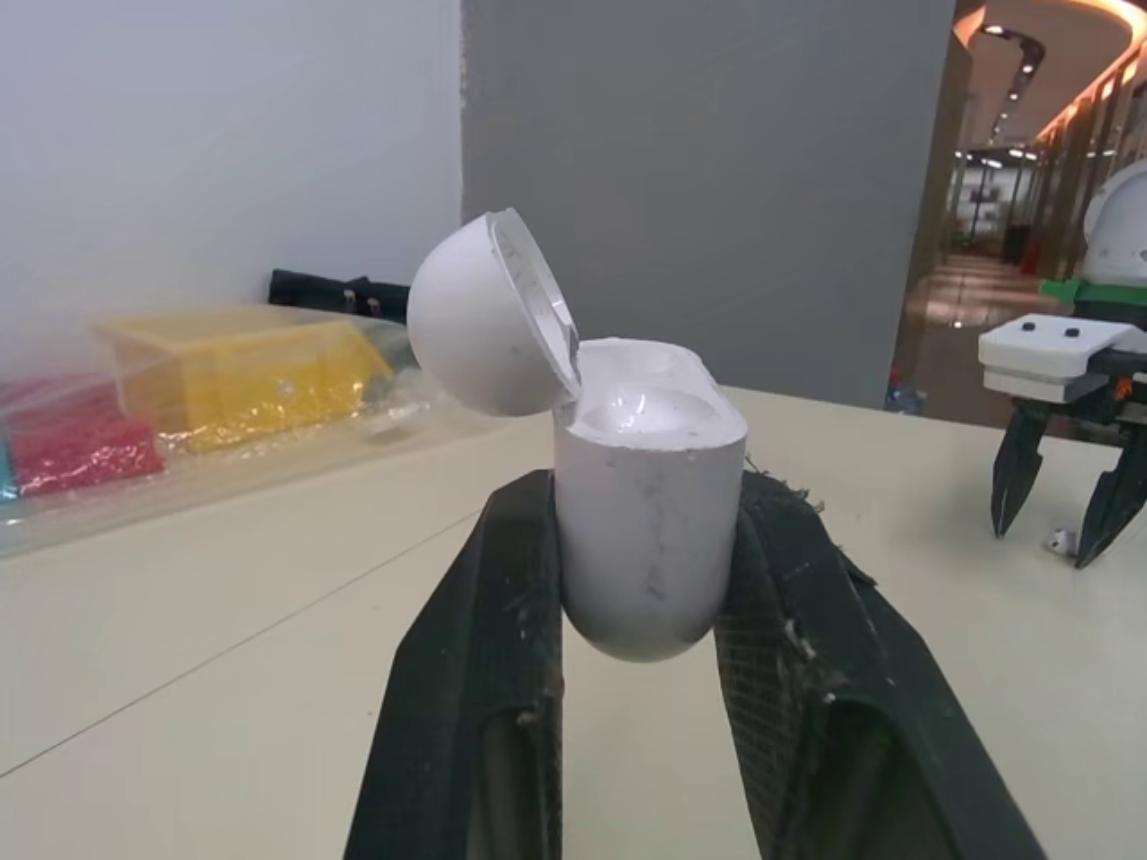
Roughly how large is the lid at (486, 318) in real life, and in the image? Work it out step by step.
True span ≈ 2.1 cm
Endpoints: (449, 237), (529, 413)
Span in the image = √((529 - 449)² + (413 - 237)²) = 193 px
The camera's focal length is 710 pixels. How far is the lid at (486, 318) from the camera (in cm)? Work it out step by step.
Distance = focal length × true span / span in the image = 710 × 2.1 / 193 = 7.7 cm
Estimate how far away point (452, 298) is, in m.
0.072
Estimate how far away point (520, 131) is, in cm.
85.5
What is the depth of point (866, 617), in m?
0.064
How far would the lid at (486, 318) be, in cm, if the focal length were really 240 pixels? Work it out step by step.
Distance = focal length × true span / span in the image = 240 × 2.1 / 193 = 2.6 cm
